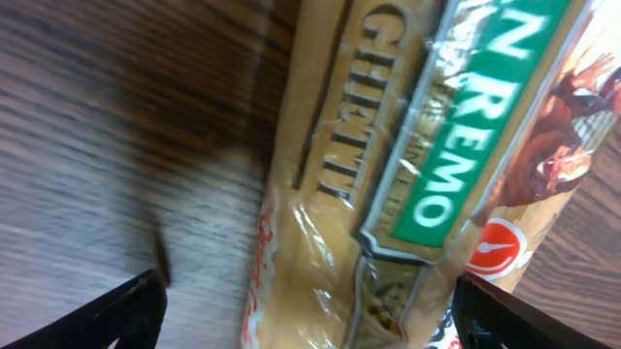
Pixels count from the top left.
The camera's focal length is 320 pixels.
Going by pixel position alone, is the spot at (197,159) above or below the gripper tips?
above

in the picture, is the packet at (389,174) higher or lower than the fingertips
higher

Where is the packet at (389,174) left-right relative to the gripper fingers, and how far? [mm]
18mm to the right

